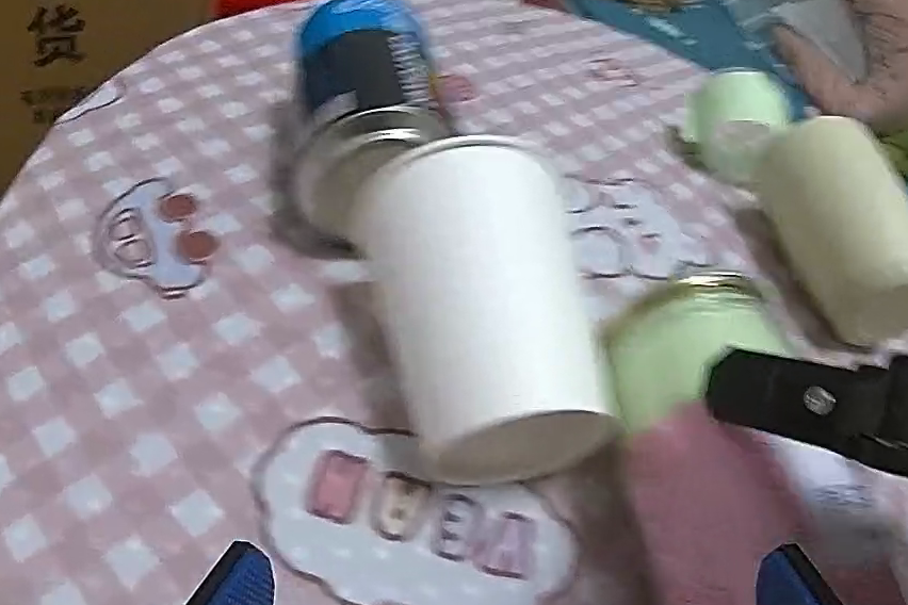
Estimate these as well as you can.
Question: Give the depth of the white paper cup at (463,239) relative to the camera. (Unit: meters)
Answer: I'd estimate 0.184 m.

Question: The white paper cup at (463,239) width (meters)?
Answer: Around 0.058 m, I'd say.

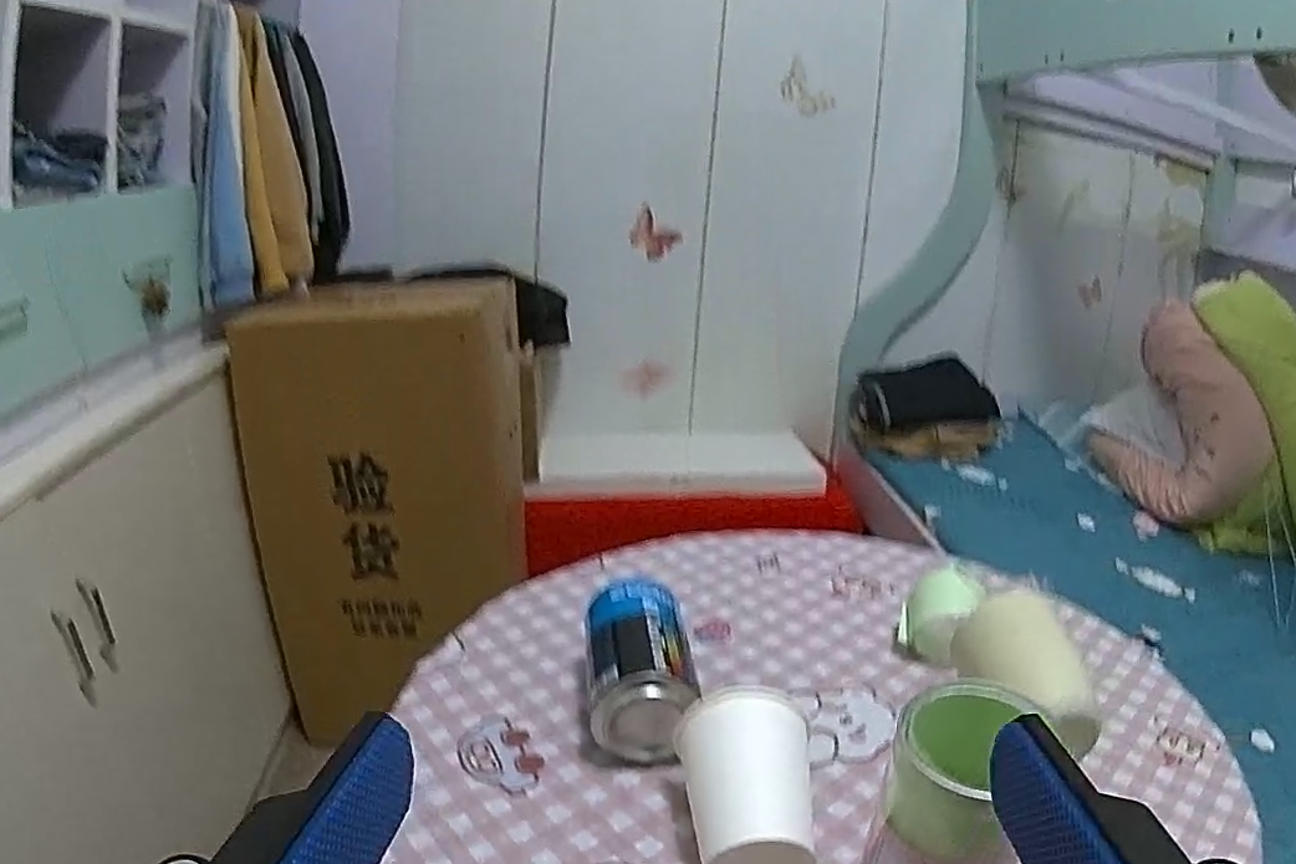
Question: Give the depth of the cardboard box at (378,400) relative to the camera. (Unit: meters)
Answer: I'd estimate 1.069 m.

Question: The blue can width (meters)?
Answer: Around 0.061 m, I'd say.

